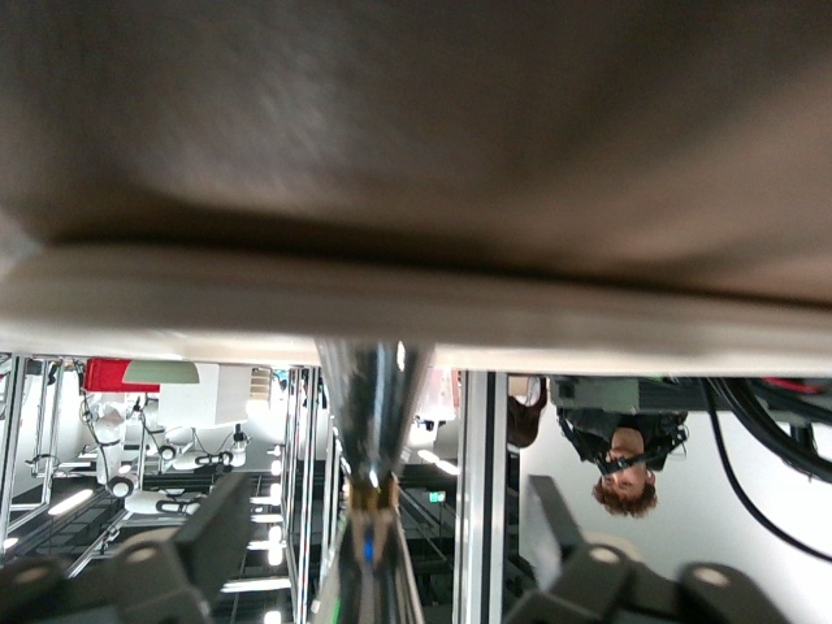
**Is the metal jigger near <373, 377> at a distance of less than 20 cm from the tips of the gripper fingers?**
Yes

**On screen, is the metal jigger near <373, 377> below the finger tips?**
No

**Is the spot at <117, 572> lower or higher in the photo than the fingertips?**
Lower

